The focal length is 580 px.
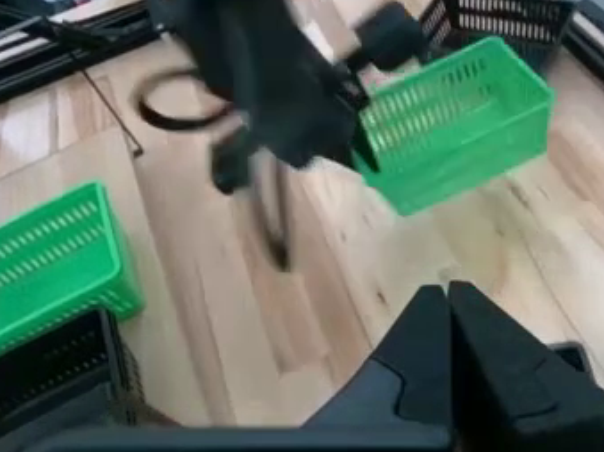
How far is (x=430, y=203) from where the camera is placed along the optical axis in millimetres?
495

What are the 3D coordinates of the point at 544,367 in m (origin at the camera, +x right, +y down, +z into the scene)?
(0.030, 0.018, 0.068)

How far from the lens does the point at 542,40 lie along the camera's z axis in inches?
24.40

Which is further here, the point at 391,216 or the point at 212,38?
the point at 391,216

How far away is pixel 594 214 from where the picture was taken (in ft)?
1.559

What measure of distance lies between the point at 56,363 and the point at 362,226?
27.2cm

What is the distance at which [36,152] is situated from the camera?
762 millimetres

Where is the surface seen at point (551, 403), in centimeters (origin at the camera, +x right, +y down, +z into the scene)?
(2.7, 1.9, 6.0)

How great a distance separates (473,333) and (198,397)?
0.431 metres

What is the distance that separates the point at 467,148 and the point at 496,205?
0.090 meters

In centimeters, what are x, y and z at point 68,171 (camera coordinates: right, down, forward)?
(-24.3, -5.8, 64.9)

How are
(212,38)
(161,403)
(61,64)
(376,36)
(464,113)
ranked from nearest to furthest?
(212,38), (376,36), (161,403), (464,113), (61,64)

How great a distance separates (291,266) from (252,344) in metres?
0.081

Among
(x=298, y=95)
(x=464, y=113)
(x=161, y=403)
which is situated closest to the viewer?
(x=298, y=95)

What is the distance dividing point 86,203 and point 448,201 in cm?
32.2

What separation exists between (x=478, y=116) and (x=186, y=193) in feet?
1.039

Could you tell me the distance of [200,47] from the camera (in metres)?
0.299

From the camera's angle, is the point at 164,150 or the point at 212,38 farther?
the point at 164,150

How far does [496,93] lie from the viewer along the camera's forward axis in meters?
0.514

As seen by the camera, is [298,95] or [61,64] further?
[61,64]

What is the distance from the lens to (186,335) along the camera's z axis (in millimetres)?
531

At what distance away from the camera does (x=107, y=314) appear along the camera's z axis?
43.2cm

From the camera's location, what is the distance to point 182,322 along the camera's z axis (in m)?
0.540
